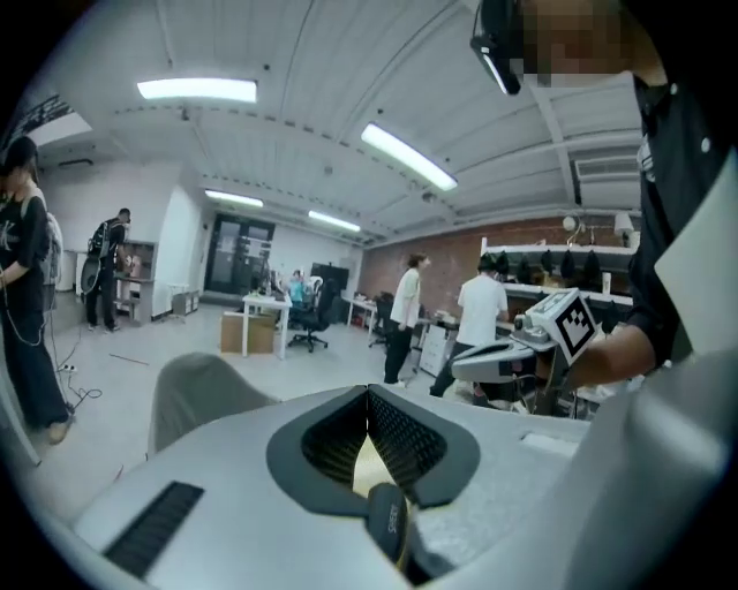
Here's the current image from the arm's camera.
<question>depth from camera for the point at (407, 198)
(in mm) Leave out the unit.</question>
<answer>2948</answer>
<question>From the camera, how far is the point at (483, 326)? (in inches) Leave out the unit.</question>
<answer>56.2</answer>
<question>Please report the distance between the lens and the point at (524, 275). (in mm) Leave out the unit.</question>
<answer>1492</answer>
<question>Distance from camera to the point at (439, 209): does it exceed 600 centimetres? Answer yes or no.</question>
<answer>no</answer>
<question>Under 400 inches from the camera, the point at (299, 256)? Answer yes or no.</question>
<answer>yes</answer>
